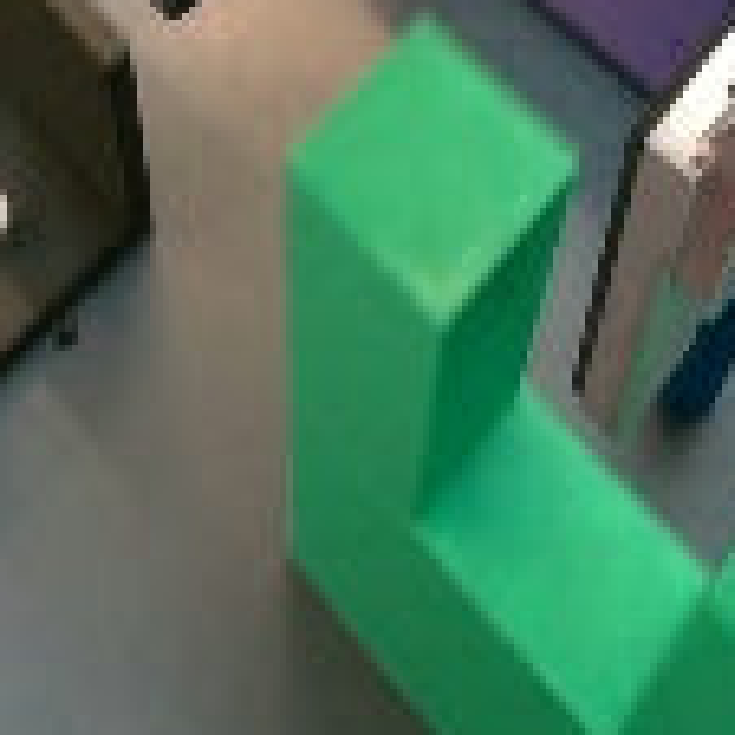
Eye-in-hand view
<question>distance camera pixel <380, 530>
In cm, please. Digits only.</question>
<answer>17.9</answer>
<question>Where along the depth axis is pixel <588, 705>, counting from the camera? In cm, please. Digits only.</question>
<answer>15.9</answer>
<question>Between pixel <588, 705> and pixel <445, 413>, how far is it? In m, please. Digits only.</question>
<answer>0.042</answer>
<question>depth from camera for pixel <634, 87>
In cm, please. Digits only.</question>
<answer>28.8</answer>
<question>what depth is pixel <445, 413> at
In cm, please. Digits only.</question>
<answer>15.1</answer>
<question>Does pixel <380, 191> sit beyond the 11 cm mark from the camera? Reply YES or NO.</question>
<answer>YES</answer>
